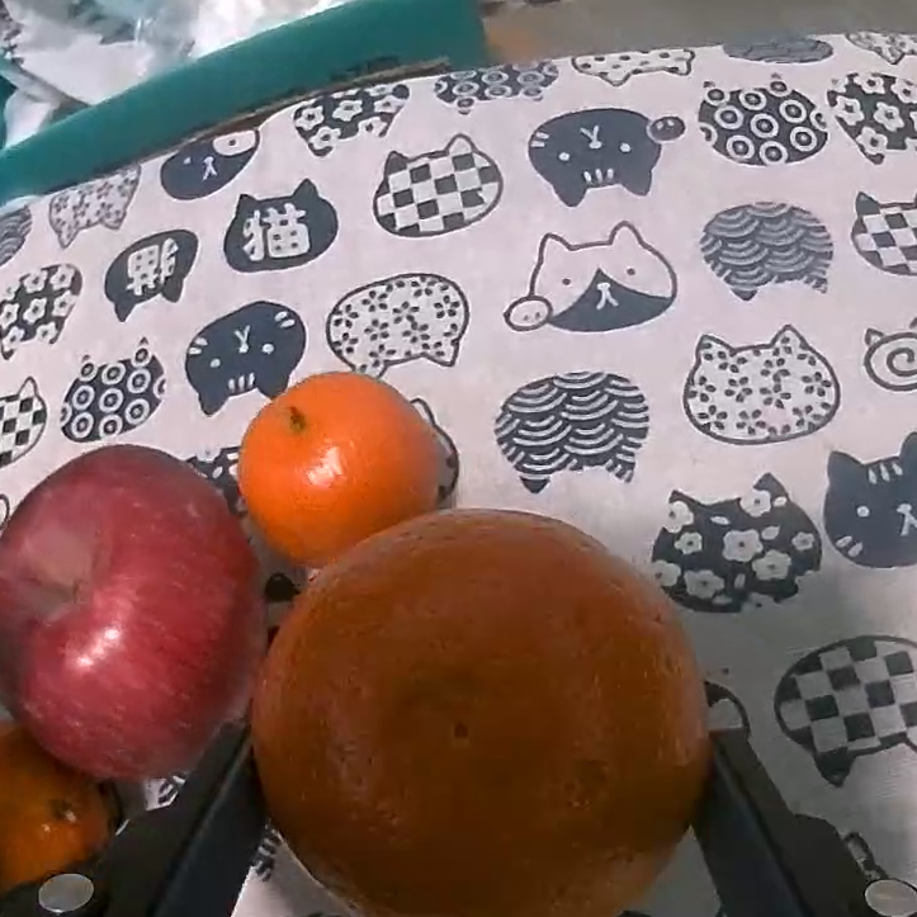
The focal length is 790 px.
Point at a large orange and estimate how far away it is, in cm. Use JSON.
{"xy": [480, 727], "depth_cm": 8.9}
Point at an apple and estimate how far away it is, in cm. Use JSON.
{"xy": [118, 613], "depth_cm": 14.0}
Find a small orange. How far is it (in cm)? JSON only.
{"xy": [17, 809], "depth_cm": 14.4}
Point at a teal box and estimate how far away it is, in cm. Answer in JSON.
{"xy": [207, 93], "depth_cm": 35.1}
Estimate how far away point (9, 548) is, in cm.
15.0
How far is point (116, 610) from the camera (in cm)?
14.0
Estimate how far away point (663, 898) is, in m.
0.15
